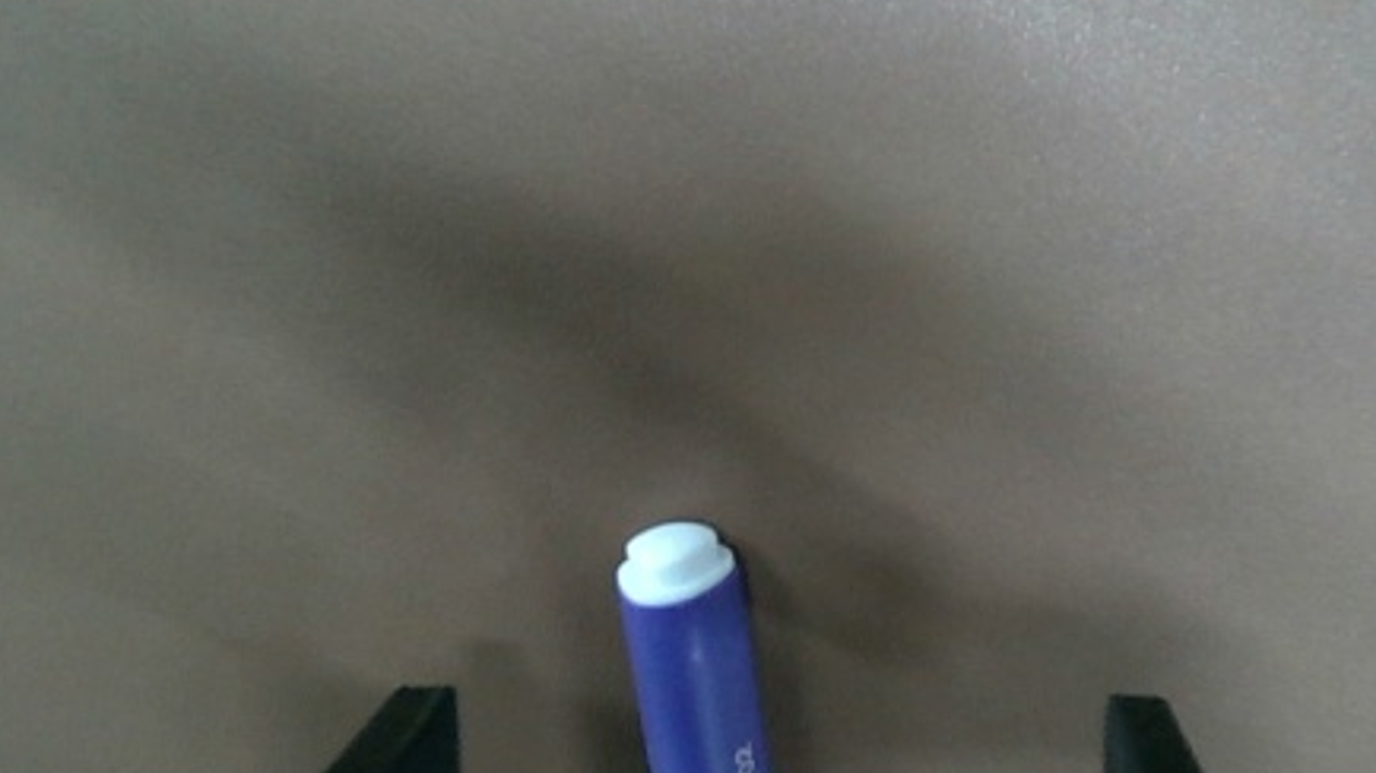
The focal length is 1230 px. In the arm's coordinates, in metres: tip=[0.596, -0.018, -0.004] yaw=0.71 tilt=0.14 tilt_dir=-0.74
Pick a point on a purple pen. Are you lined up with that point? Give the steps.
Purple pen: at (676, 574)
Where the gripper would land: (782, 734)
Gap right in the image ~ -0.012 m
Gap up in the image ~ 0.026 m
Image right, in the arm's axes = (cos(yaw), sin(yaw)) = (cos(0.71), sin(0.71)) = (0.758, 0.652)
Image up, in the arm's axes = (-sin(yaw), cos(yaw)) = (-0.652, 0.758)
Move = gap right * image right + gap up * image up = -0.012 * (0.758, 0.652) + 0.026 * (-0.652, 0.758) = (-0.026, 0.012) m
Goal = tip + move = (0.596, -0.018) + (-0.026, 0.012) = (0.570, -0.006) m
Length of the move = sqrt((-0.026)**2 + 0.012**2) = 0.029 m
Lined up (within 0.02 m)? 0.029 >= 0.02, so no
